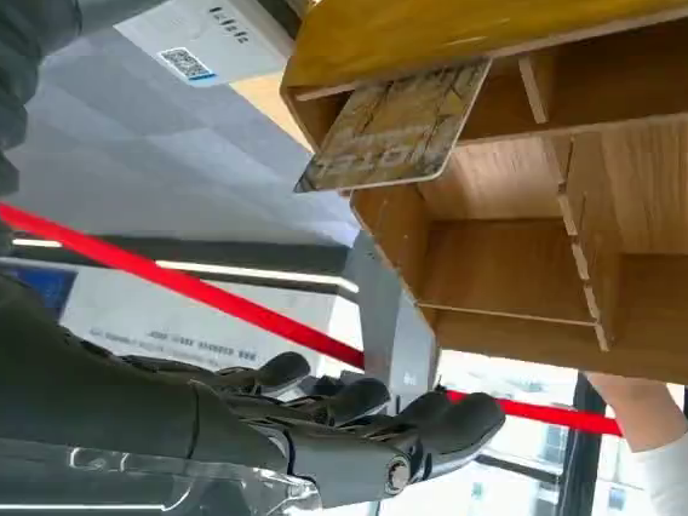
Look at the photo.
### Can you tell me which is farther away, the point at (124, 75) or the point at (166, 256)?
point at (166, 256)

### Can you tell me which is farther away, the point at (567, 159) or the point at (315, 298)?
point at (315, 298)

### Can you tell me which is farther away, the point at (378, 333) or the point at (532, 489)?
point at (532, 489)

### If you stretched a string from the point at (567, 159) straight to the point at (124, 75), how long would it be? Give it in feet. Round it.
7

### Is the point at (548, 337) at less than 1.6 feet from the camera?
Yep

